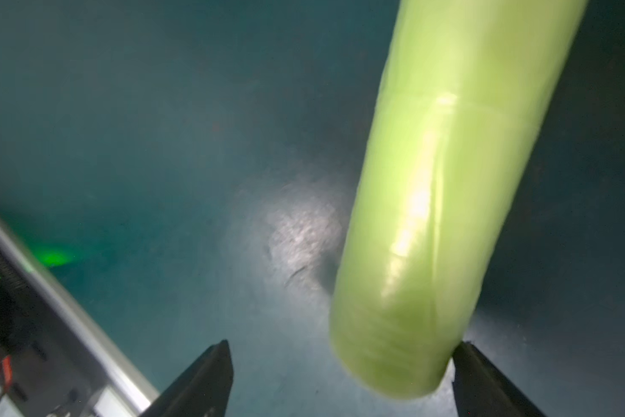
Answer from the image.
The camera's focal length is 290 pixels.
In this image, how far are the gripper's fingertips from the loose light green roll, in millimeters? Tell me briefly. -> About 67 millimetres straight-line.
